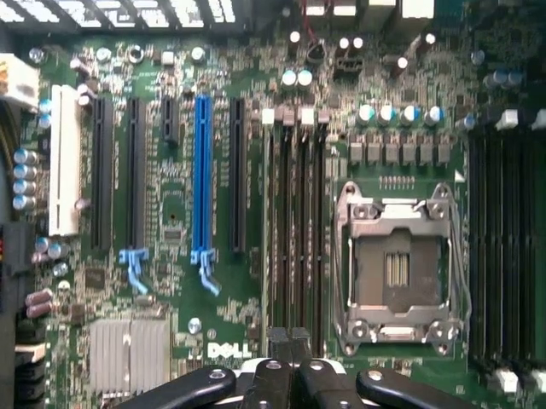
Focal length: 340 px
(1) Give me the depth of the green motherboard located at x=171, y=281. Tell me briefly.
Solution: Maybe 20.5 centimetres.
(2) Work out how far the green motherboard located at x=171, y=281 is from the silver processor socket located at x=398, y=264. Tell me briefly.
Solution: 13.8 centimetres
(3) Has the silver processor socket located at x=398, y=264 got more than 30 centimetres of space between it and the camera?
Solution: no
(4) Can you tell how far the spot at x=428, y=14 is from the camera? Tell me briefly.
Solution: 17.7 centimetres.
(5) How far off is the spot at x=403, y=260 from whoever took this picture? Tell me briefly.
Solution: I'd estimate 20.1 centimetres.
(6) How far from the camera would you say the spot at x=497, y=363 is? Tell me briefly.
Solution: Maybe 19.4 centimetres.
(7) Estimate the distance between the camera and the spot at x=467, y=384. Tell me briefly.
Solution: Depth: 20.2 centimetres.
